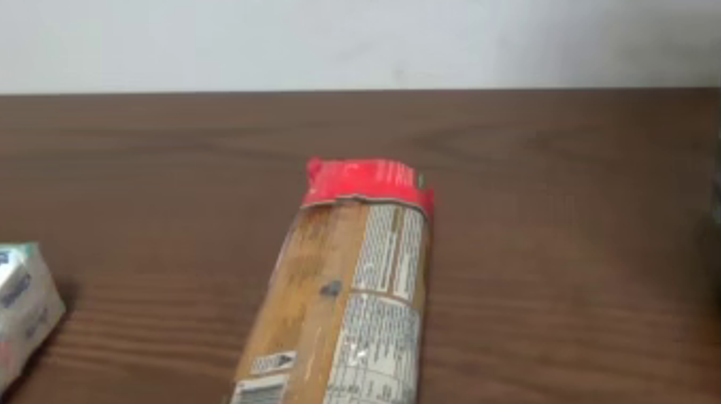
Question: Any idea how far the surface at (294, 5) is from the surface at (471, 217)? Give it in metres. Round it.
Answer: 0.26

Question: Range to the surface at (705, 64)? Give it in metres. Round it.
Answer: 0.58

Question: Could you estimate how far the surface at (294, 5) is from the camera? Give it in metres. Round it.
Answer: 0.60

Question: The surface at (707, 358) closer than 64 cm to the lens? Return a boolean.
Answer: true

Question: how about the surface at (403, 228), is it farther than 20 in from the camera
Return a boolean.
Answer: false

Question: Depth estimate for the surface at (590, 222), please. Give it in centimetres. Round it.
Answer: 44

